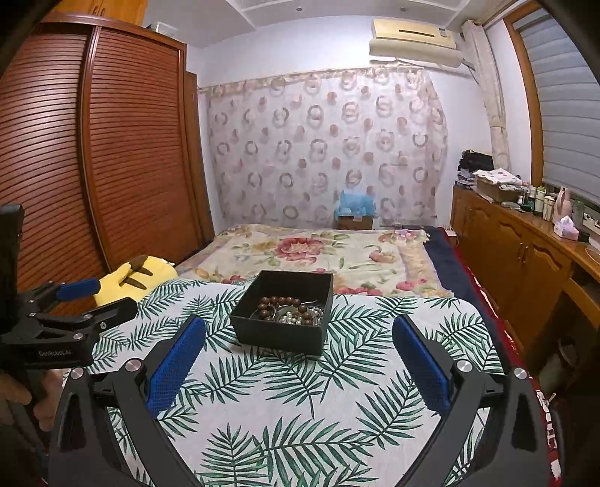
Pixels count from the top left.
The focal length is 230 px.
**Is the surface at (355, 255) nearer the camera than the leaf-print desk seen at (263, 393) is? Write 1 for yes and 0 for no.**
0

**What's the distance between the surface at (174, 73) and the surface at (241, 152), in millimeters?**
1178

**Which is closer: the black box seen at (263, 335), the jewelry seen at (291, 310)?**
black box

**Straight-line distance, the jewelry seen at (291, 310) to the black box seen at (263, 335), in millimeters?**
66

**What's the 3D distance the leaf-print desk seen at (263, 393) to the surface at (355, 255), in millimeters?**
1011

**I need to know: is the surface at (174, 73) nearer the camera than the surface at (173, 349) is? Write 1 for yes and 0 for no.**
0

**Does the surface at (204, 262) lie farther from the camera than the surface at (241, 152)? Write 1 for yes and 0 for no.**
0

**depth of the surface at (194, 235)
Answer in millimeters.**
1389

